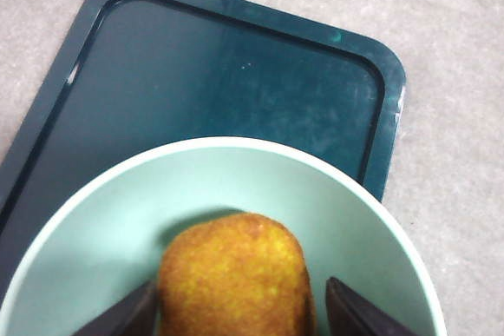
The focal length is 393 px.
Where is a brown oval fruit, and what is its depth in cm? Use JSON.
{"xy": [237, 318], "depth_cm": 11.7}
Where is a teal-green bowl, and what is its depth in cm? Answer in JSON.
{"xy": [97, 238], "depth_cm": 12.7}
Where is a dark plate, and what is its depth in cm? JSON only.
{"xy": [219, 82], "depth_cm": 19.5}
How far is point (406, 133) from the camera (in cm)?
19.3
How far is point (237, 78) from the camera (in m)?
0.196
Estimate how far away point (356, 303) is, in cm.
10.2
